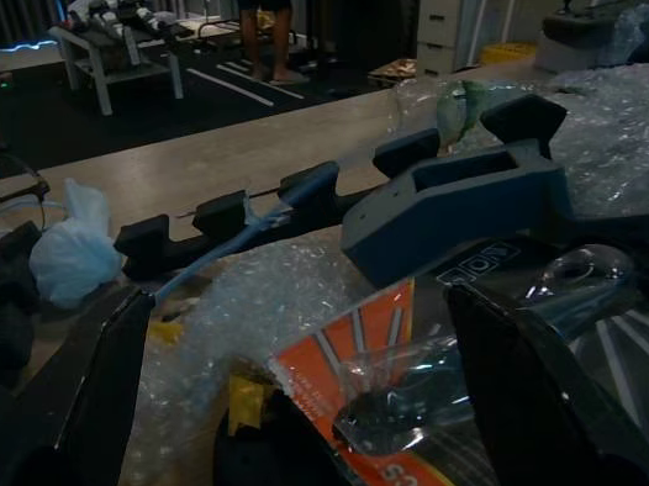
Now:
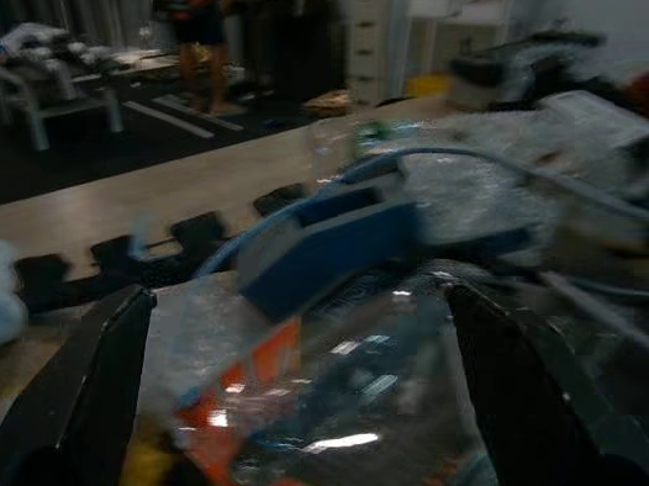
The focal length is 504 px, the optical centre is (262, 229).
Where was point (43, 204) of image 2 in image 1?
[127, 158]
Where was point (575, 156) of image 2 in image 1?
out of view
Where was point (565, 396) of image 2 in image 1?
on the gripper
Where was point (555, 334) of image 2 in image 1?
on the gripper
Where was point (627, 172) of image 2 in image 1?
out of view
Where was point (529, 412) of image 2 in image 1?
on the gripper
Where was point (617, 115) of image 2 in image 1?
out of view
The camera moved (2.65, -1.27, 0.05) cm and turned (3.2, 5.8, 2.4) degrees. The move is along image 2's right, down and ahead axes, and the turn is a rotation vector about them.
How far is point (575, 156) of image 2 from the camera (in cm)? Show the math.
Same point in image 1: out of view, so can't triangulate
Depth ≈ 34.8 cm
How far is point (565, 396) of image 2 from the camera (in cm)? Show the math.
Same point in image 1: it moves with the camera, so can't triangulate
Depth ≈ 6.9 cm
